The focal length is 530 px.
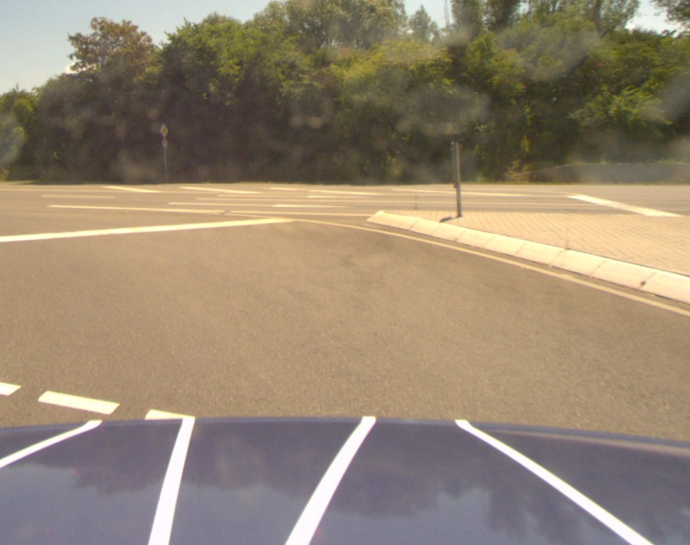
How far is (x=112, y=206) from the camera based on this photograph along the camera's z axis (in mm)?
14015

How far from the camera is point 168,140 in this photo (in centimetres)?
2840

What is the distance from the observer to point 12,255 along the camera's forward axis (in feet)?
23.2

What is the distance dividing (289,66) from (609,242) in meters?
25.2

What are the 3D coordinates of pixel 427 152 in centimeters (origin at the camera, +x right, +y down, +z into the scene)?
(398, -609, 2867)

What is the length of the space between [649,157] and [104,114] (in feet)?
96.4

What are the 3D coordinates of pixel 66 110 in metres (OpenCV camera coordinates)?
(-18.66, -10.48, 31.78)

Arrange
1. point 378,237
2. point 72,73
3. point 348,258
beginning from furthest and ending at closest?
point 72,73 → point 378,237 → point 348,258

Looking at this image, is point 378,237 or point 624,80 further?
point 624,80

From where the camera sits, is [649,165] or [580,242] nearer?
[580,242]

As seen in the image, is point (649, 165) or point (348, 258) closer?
point (348, 258)

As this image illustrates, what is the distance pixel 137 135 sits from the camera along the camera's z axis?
30925mm

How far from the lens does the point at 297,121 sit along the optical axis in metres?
29.2

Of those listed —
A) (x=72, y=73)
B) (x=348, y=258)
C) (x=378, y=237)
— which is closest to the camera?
(x=348, y=258)

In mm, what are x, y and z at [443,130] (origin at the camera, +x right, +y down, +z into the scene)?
(4757, -7171, 28581)

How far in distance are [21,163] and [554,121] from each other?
107ft

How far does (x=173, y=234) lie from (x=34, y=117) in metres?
33.2

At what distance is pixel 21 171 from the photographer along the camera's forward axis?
3221 centimetres

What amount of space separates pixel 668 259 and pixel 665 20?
41.2 m

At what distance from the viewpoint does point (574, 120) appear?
88.9ft

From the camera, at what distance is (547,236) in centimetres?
882

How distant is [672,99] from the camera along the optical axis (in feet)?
91.2

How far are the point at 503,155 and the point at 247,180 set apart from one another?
41.6ft
